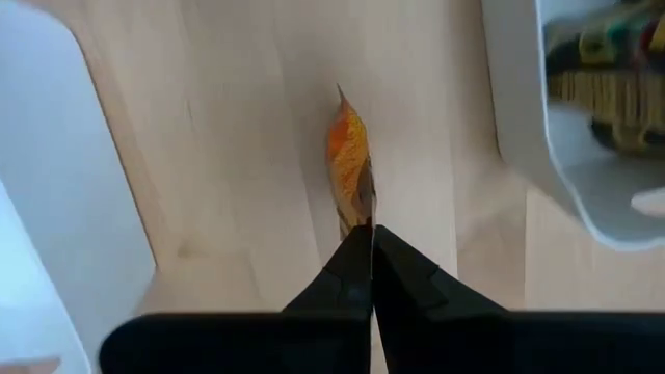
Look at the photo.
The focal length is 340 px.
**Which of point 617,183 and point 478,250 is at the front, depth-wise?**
point 617,183

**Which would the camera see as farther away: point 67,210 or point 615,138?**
point 615,138

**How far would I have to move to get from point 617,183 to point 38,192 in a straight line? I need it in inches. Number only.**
10.9

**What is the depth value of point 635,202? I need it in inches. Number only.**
6.2

